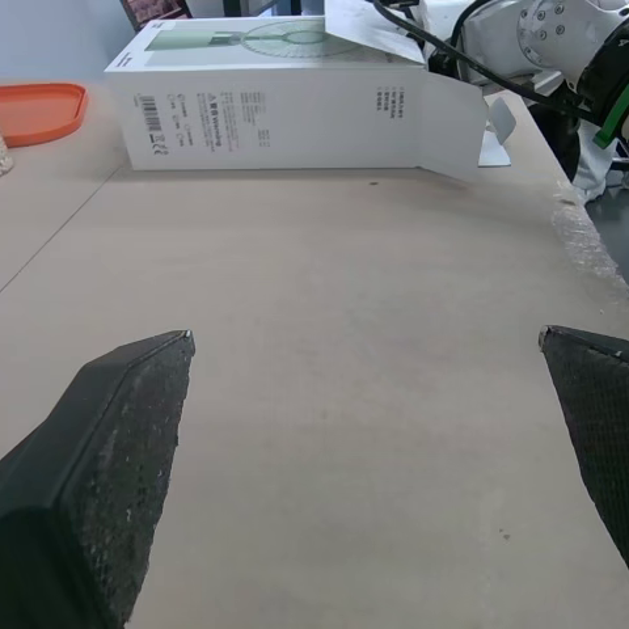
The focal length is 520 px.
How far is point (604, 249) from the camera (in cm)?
36.5
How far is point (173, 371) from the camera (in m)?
0.091
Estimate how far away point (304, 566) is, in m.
0.186
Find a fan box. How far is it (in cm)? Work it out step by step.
Position in the image: (336, 91)
Endpoints: (109, 81), (478, 90)
Size in pixels = sqrt((478 - 109)^2 + (90 - 81)^2) = 369 px
Actual size ≈ 27.4 cm
Distance from the camera = focal length * actual size / size in pixels = 520 * 27.4 / 369 = 38.6 cm
